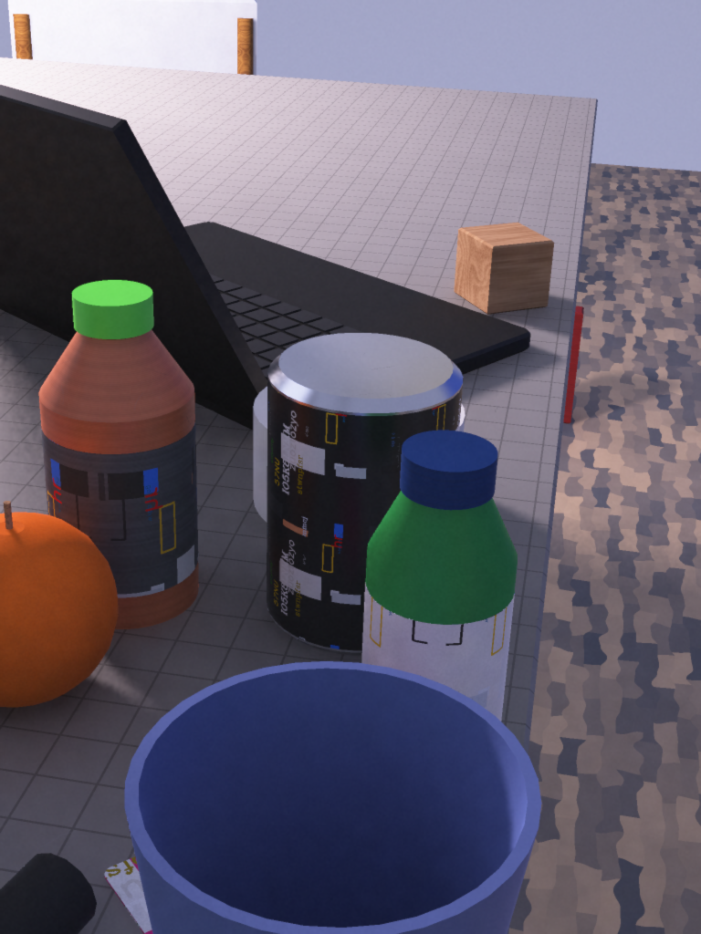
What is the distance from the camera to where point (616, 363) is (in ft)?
10.181

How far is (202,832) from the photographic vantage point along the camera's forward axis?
1.047 feet

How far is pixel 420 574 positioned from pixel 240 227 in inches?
26.77

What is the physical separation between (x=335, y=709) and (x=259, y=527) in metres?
0.282

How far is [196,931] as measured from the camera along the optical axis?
25.8cm

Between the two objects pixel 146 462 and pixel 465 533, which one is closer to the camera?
pixel 465 533

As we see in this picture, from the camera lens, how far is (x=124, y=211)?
59.6 centimetres

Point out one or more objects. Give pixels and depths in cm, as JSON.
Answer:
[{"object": "bottle", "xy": [125, 451], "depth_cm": 49.1}, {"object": "can", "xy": [341, 469], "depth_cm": 47.5}]

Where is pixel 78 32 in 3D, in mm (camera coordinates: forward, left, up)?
(2255, 468, 747)

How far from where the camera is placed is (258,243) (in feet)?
3.153

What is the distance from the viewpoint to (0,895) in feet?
1.195

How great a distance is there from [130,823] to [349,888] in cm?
9.3

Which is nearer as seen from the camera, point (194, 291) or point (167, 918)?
point (167, 918)

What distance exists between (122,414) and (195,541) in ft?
0.245

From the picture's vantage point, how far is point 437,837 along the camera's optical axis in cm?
32.6

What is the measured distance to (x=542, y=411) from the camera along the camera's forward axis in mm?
734

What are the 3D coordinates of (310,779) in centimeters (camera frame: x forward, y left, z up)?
(33.3, 1.0, -7.9)

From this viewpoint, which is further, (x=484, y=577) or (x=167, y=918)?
(x=484, y=577)
